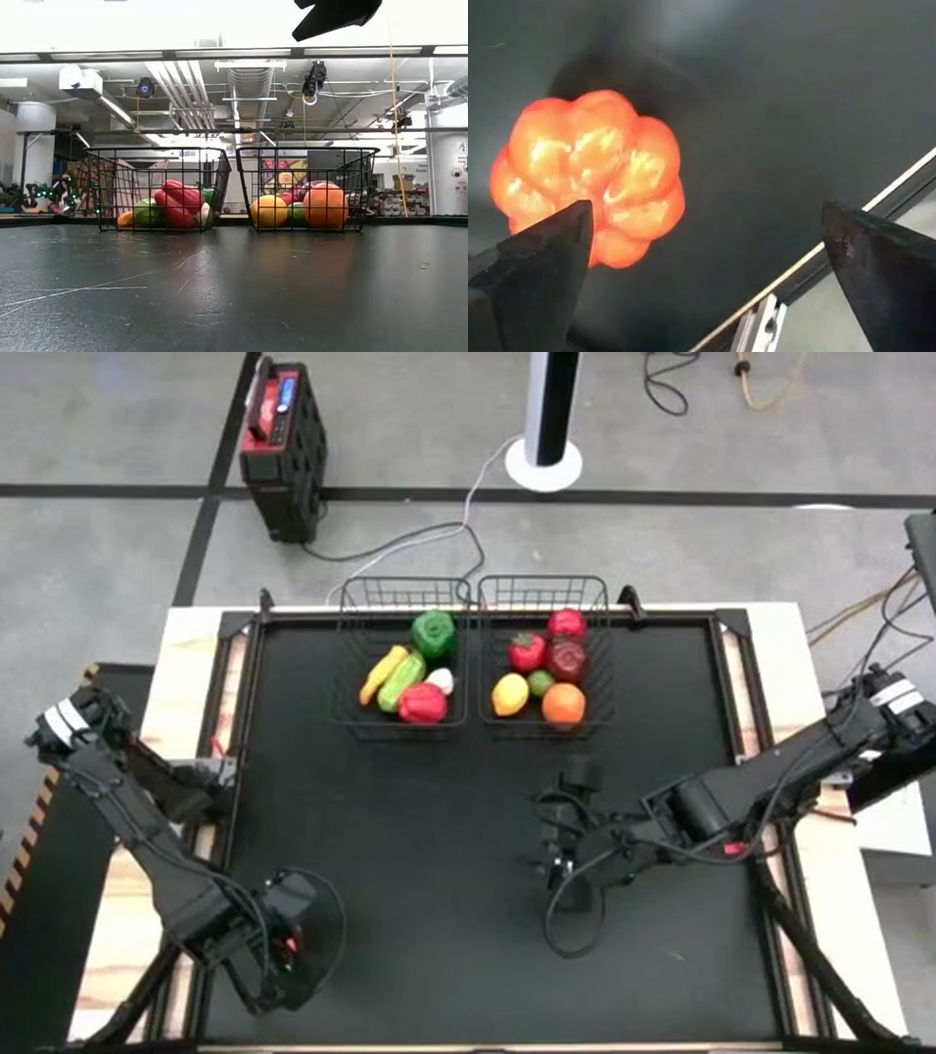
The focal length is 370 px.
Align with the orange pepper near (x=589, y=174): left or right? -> Left
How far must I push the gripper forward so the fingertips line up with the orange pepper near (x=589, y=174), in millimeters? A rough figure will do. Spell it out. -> Twenty-four millimetres
